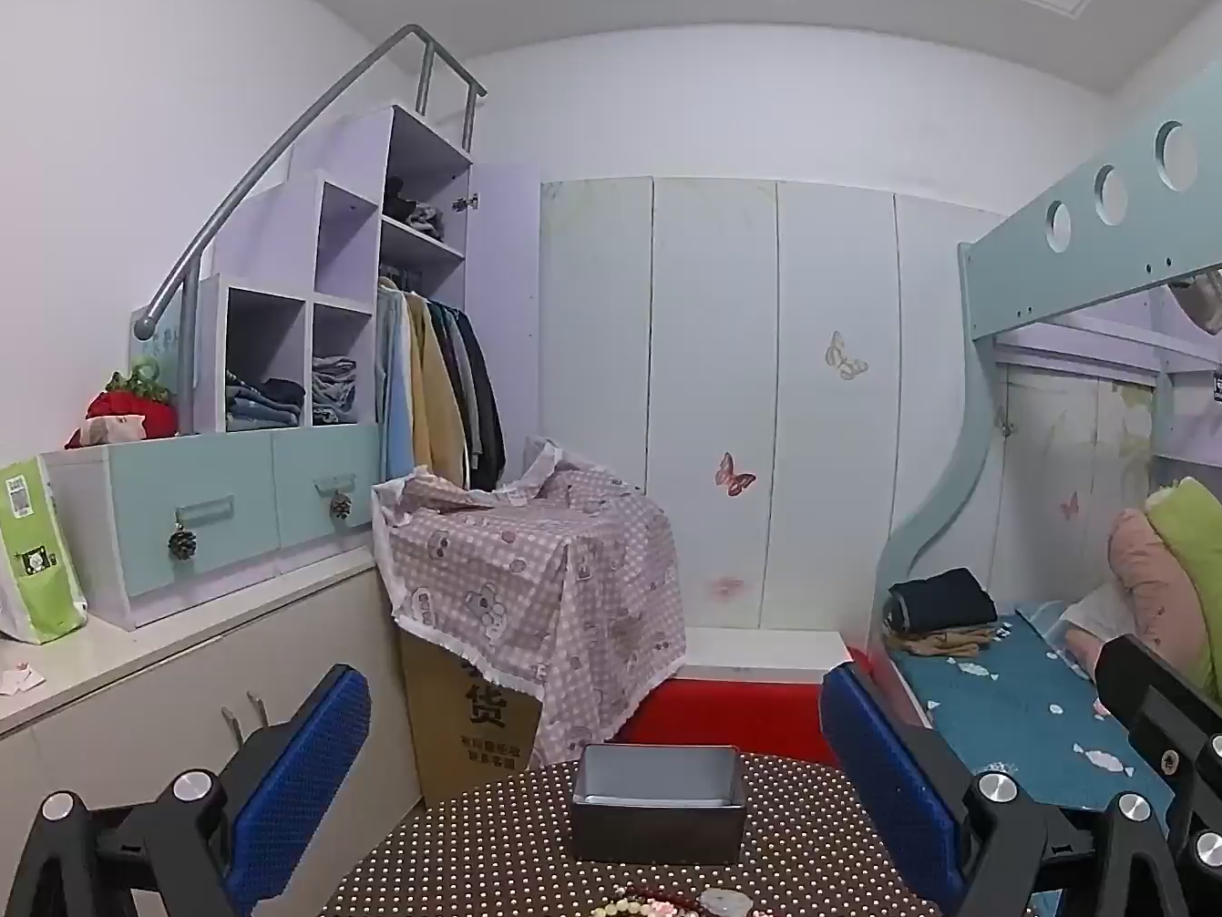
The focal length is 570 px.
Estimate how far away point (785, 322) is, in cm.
163.0
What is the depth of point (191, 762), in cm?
64.9
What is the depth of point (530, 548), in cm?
110.6
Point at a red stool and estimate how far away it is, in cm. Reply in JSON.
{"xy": [725, 713], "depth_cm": 148.9}
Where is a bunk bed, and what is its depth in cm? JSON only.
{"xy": [1053, 722], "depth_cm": 93.4}
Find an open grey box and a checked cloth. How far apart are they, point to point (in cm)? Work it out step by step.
Open grey box: at (657, 815), depth ~ 40.3 cm
Checked cloth: at (543, 558), depth ~ 109.3 cm
Gap across the image ~ 21.6 cm
Depth gap = 109.3 - 40.3 = 69.0 cm
Total distance = sqrt(gap across the image**2 + depth gap**2) = sqrt(21.6**2 + 69.0**2) = 72.3 cm
